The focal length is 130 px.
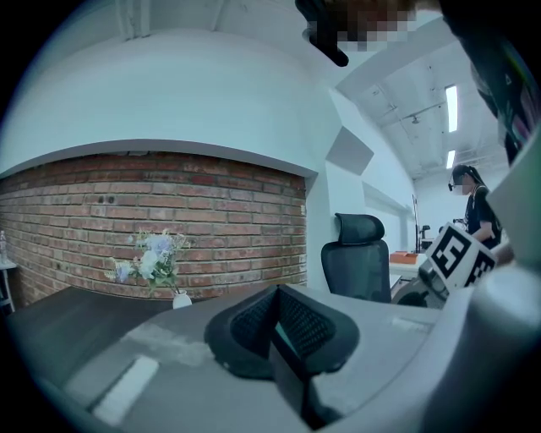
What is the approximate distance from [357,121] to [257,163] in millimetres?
747

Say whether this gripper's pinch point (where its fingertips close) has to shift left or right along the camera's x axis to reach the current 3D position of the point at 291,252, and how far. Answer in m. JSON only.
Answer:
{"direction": "right", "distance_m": 0.097}

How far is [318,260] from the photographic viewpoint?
66.9 cm

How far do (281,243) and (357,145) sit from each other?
2.408 feet

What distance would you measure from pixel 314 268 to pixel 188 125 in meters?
0.939

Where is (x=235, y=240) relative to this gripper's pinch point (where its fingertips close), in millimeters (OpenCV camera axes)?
(-182, 53, 469)

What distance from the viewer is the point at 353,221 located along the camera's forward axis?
54.4 centimetres

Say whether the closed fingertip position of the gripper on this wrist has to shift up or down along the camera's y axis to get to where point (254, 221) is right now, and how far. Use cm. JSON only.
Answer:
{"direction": "up", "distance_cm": 3.3}

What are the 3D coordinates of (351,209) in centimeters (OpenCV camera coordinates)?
(47.4, -5.2, 69.9)

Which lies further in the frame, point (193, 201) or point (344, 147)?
point (344, 147)

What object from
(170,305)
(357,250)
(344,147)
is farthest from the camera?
(344,147)

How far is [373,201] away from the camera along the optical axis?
1.217m

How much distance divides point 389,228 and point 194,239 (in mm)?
2185

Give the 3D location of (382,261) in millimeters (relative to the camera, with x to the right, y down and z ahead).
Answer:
(611, 245, 560)

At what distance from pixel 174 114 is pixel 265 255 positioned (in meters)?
0.785

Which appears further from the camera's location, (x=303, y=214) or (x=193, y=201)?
(x=303, y=214)

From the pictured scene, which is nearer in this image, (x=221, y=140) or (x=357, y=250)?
(x=221, y=140)

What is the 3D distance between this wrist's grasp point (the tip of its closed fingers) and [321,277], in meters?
0.652

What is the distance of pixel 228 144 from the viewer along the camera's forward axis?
0.468 m

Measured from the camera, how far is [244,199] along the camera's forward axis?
2.024 feet

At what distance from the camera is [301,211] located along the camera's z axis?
765 millimetres

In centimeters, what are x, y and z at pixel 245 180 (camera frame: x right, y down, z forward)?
(-13.8, -19.0, 62.7)

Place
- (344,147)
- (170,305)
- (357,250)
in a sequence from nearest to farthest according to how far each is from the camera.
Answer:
(170,305)
(357,250)
(344,147)

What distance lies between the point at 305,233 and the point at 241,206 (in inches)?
16.34

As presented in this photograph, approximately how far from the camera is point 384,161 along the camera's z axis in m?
1.317

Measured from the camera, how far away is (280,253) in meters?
0.675

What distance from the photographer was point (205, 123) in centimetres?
43.0
